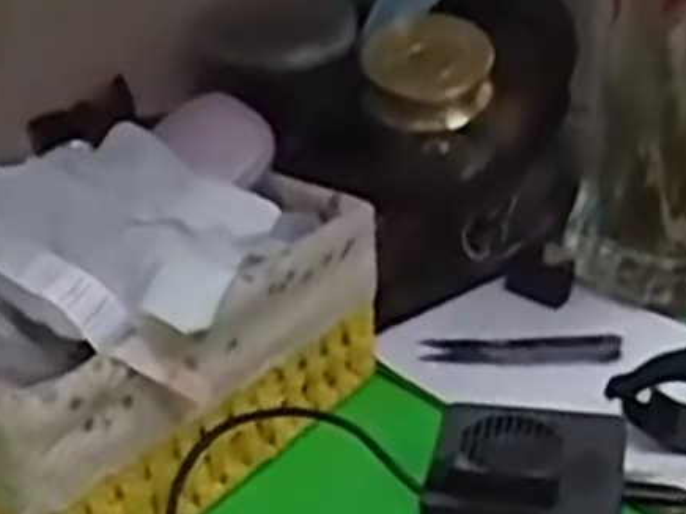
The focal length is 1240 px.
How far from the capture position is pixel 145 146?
575mm

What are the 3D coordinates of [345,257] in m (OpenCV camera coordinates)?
(0.001, 0.000, 0.565)

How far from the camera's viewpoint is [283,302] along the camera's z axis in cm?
54.1

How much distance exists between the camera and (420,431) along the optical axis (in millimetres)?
555

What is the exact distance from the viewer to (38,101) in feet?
2.021

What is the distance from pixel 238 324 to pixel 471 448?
114mm

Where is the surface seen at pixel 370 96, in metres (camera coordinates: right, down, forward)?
(0.015, -0.086, 0.677)

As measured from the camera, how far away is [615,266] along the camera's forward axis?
69.7cm

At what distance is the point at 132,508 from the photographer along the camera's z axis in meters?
0.493

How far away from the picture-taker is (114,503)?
0.485 m

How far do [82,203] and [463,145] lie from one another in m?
0.235

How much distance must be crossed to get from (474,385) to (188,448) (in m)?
0.160

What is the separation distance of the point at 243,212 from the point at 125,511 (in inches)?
5.37

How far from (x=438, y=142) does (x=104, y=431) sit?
0.936 ft

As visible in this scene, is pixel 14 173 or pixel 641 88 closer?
pixel 14 173

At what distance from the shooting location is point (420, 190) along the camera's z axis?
2.297ft

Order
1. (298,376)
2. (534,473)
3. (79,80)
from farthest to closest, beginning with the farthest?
(79,80) > (298,376) > (534,473)

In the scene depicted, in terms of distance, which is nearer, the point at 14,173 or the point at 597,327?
the point at 14,173

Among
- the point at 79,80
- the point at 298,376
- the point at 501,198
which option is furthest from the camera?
the point at 501,198

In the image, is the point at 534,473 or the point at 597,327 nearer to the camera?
the point at 534,473

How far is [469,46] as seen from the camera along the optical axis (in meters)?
0.682

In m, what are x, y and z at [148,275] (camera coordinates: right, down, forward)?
(-0.078, 0.008, 0.512)

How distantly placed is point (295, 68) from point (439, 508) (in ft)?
0.981
